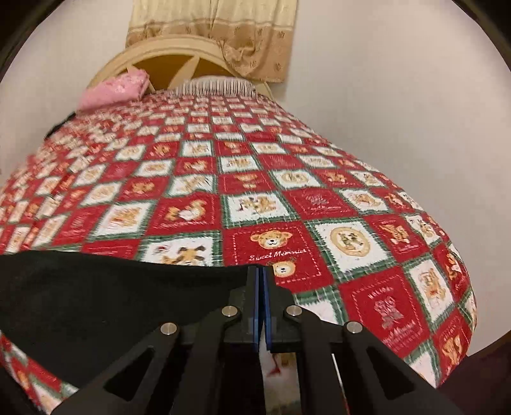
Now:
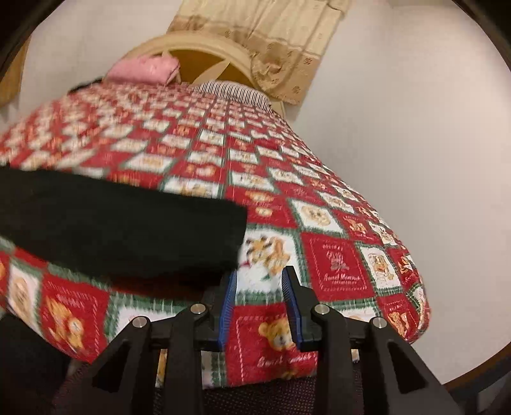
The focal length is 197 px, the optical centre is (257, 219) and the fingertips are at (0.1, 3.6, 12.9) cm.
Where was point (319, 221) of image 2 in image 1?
[357, 250]
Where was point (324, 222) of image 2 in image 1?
[363, 249]
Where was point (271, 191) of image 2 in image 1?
[285, 218]
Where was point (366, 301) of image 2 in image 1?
[422, 346]
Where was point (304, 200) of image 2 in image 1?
[329, 217]
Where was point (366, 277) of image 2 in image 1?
[421, 315]
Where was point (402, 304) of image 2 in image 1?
[455, 324]
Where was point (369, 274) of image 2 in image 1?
[423, 308]
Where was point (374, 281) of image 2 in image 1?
[429, 315]
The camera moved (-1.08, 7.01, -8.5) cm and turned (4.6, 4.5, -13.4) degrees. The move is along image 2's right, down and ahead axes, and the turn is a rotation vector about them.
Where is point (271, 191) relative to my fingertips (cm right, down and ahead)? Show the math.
In image 1: (285, 218)
Lens distortion: small
Corrected for the turn = (285, 218) rotated by (-4.6, -4.5, 13.4) degrees = (267, 238)
Disparity in y = 238 - 191 = 47 px
Pixels from centre = 238 - 219 = 19 px
Depth = (focal length · move down - pixels from centre · move ahead) / disparity = (197 · 7.01 - 19 · (-8.5)) / 47 = (1380.97 - (-161.5)) / 47 = 1542.47 / 47 = 32.8 cm
Right of the camera ≈ 2.4 cm
Down from the camera ≈ -4.8 cm
From the fingertips = (right, down, depth) - fingertips = (2.4, -4.8, 32.8) - (0.1, 3.6, 12.9) = (2.3, -8.4, 19.9) cm
Between the fingers? no
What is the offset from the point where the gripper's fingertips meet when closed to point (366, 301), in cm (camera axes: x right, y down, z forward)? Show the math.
In image 1: (422, 346)
Lens distortion: too large to triangulate
Depth ≈ 19.2 cm
Right of the camera ≈ 12.9 cm
Down from the camera ≈ 9.6 cm
From the fingertips = (right, down, depth) - fingertips = (12.9, 9.6, 19.2) - (0.1, 3.6, 12.9) = (12.8, 6.0, 6.3) cm
Between the fingers? no
